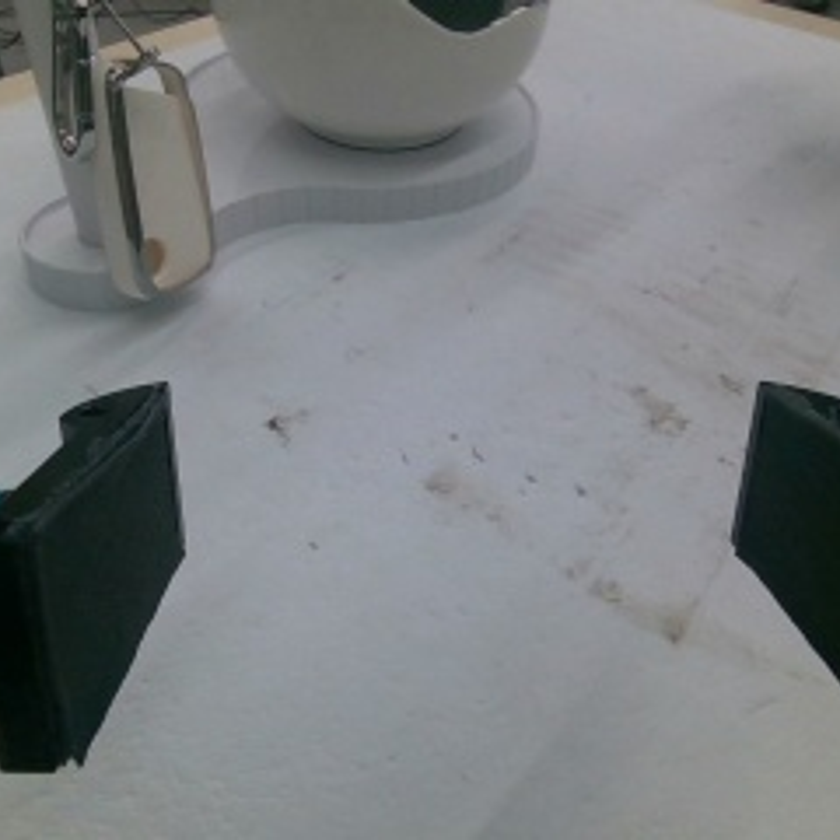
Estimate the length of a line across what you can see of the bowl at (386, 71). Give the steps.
Actual span ≈ 10.5 cm
Edge pixels: (246, 75), (519, 75)
Span in pixels = 519 − 246 = 273 px
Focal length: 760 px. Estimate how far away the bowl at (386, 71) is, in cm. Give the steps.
Distance from the camera = focal length × actual span / span in pixels = 760 × 10.5 / 273 = 29.2 cm
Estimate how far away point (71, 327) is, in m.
0.25
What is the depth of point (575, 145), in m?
0.36
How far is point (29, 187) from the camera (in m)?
0.31
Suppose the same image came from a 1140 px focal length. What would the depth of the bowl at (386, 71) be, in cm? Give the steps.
Distance from the camera = focal length × actual span / span in pixels = 1140 × 10.5 / 273 = 43.8 cm
